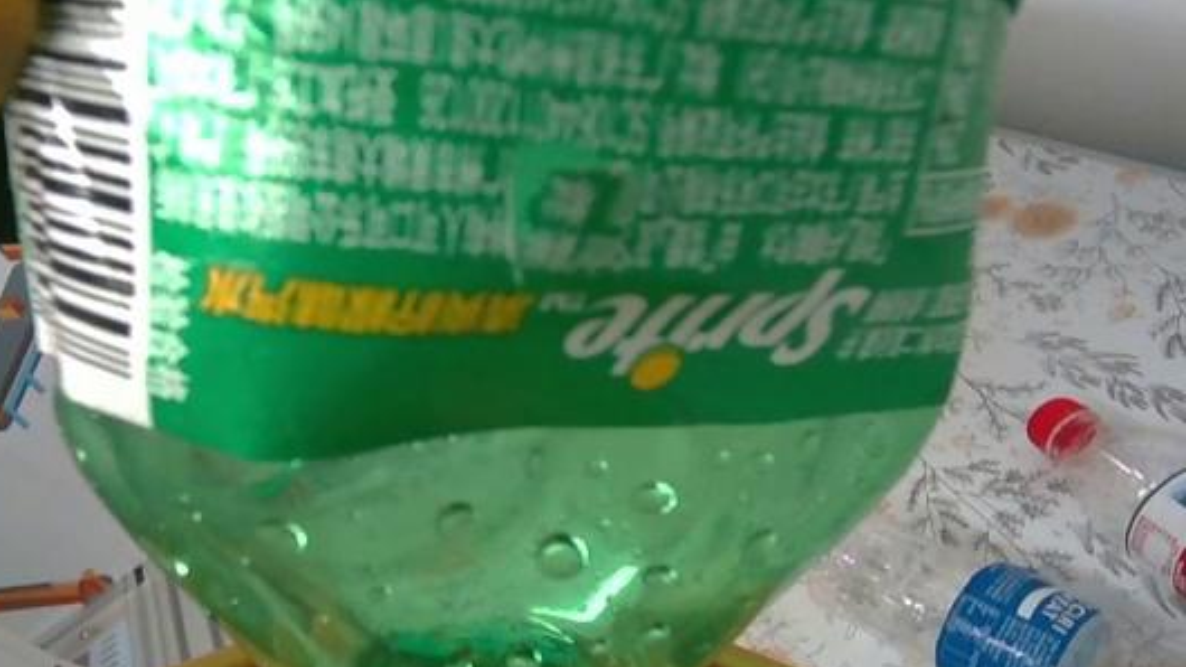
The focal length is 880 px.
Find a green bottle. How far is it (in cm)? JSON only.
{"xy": [497, 180], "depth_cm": 4.3}
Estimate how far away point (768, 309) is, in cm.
4.9
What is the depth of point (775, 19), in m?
0.043
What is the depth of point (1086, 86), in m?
0.679
